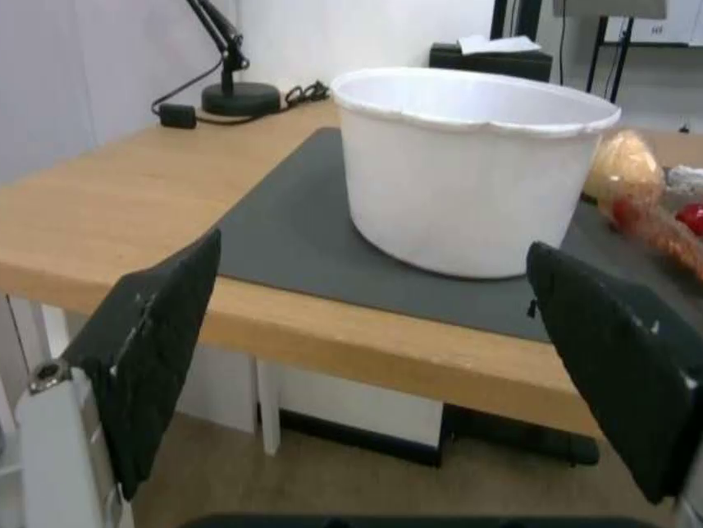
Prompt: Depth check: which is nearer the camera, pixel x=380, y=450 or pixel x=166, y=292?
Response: Pixel x=166, y=292

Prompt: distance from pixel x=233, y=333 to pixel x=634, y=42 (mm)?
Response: 2930 millimetres

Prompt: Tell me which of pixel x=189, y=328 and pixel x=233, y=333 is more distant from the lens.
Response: Pixel x=233, y=333

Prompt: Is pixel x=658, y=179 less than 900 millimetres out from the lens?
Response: Yes

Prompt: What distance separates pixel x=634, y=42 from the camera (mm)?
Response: 2383 millimetres

